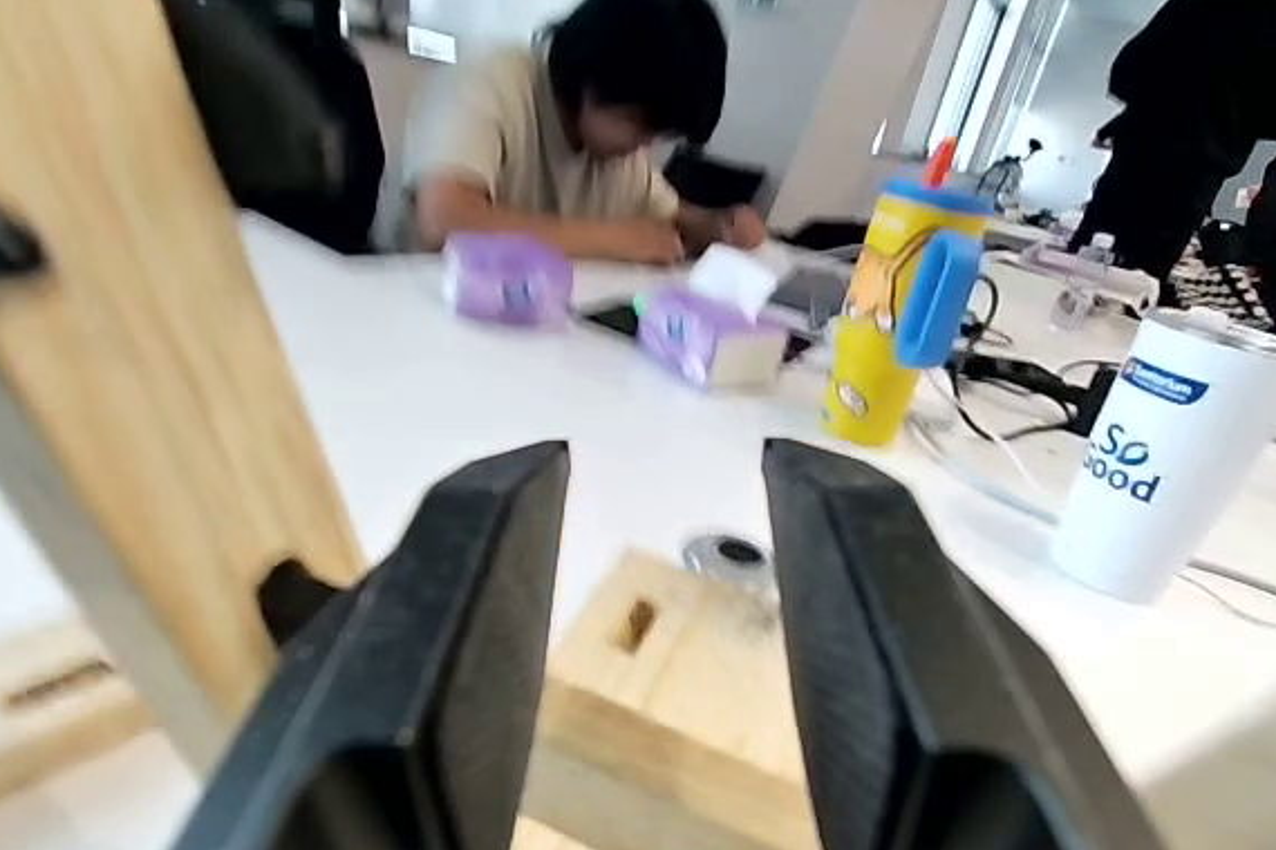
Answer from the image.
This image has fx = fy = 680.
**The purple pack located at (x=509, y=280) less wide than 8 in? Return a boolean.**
true

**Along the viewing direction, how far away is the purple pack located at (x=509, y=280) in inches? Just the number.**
26.7

